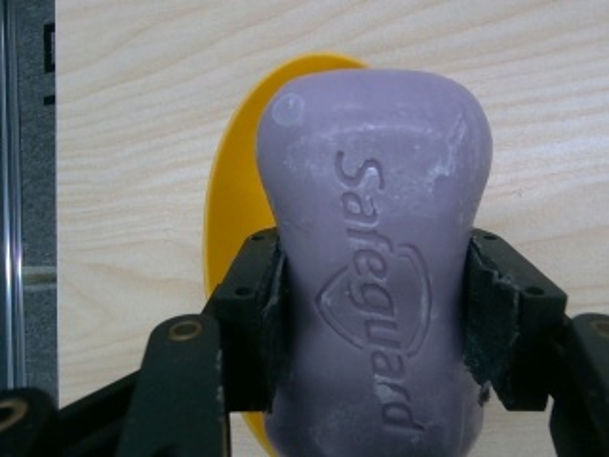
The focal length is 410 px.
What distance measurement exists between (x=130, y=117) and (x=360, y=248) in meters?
0.164

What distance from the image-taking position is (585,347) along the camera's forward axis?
59 millimetres

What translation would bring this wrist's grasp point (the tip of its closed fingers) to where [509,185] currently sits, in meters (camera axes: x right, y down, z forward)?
(0.063, -0.025, 0.045)

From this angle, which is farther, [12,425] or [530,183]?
[530,183]

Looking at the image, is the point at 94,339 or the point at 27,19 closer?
the point at 94,339

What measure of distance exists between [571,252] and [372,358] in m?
0.115

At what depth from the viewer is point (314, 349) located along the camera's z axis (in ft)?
0.273

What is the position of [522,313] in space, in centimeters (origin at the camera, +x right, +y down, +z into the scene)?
(3.7, 1.4, 6.7)

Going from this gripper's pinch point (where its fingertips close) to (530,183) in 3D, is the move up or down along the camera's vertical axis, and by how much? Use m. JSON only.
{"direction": "up", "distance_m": 0.025}

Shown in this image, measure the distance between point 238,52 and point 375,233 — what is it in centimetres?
14.8

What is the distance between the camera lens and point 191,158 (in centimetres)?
19.1

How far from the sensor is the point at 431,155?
73 mm

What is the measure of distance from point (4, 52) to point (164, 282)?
1245 mm

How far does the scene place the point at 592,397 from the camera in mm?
54

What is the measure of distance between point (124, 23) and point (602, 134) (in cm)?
22.0

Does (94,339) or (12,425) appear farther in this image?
(94,339)

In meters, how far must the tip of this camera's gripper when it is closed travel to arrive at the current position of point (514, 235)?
0.077

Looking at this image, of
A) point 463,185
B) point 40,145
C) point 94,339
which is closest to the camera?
point 463,185

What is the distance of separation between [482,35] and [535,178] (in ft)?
0.211

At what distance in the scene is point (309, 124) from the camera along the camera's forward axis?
75 millimetres

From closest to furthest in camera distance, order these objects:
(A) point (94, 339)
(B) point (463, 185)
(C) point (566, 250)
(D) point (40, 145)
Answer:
(B) point (463, 185)
(C) point (566, 250)
(A) point (94, 339)
(D) point (40, 145)

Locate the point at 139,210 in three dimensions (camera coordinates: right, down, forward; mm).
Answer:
(-74, -8, 194)

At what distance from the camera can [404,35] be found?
6.87 inches

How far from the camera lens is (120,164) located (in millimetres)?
199

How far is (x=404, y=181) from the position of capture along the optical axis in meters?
0.074

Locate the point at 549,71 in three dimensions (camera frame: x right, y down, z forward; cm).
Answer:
(9.9, -6.4, 15.9)

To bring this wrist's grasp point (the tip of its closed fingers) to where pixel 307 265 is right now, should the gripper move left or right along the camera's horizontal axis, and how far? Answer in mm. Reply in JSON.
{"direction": "left", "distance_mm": 18}
